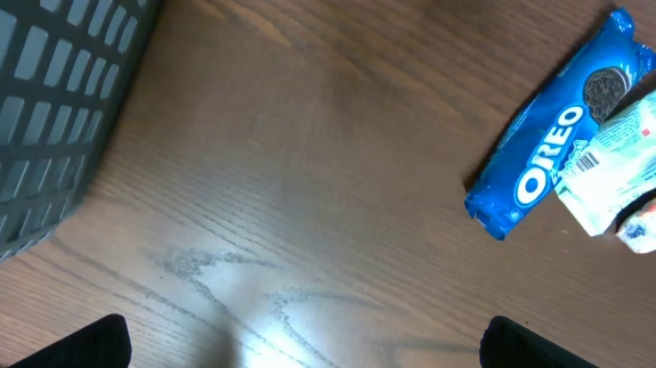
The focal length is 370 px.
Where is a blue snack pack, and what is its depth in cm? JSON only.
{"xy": [552, 129], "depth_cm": 29.4}
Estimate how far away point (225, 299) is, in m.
0.349
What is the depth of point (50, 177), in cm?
25.0
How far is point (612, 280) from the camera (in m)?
0.339
